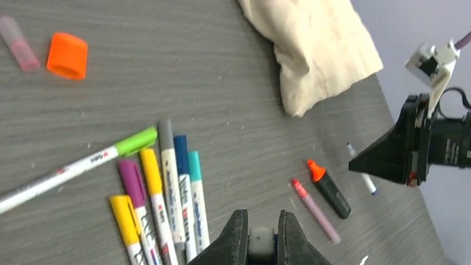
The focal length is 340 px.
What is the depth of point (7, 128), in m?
0.238
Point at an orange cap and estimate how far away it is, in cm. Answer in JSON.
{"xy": [68, 57], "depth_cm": 26.6}
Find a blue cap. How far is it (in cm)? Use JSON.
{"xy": [180, 141], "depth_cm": 32.1}
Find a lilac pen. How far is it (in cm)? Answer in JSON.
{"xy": [310, 202], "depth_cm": 42.5}
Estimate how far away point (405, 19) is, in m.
0.681
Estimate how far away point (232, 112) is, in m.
0.390
